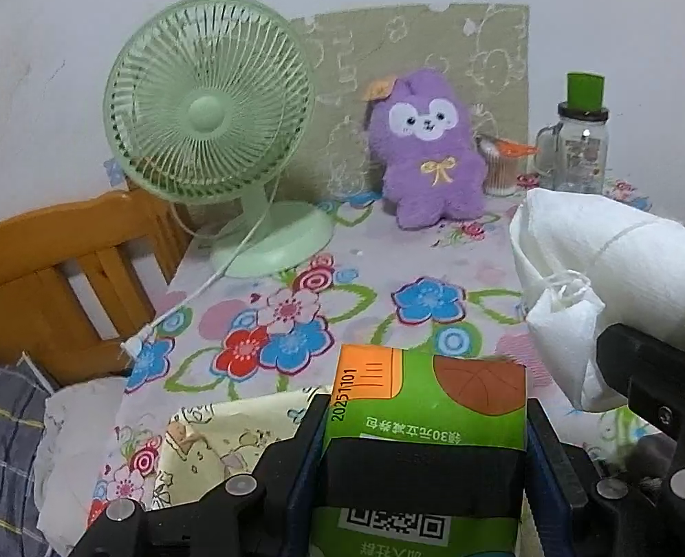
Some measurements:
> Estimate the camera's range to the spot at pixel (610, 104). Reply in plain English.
The distance from the camera to the spot at pixel (610, 104) comes out to 22.7 inches.
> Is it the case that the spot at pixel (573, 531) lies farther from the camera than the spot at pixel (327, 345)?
no
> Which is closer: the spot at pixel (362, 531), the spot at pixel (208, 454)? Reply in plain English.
Measured from the camera, the closer of the spot at pixel (362, 531) and the spot at pixel (208, 454) is the spot at pixel (362, 531).
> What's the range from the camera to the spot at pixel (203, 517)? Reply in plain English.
The photo places the spot at pixel (203, 517) at a depth of 2.7 inches.
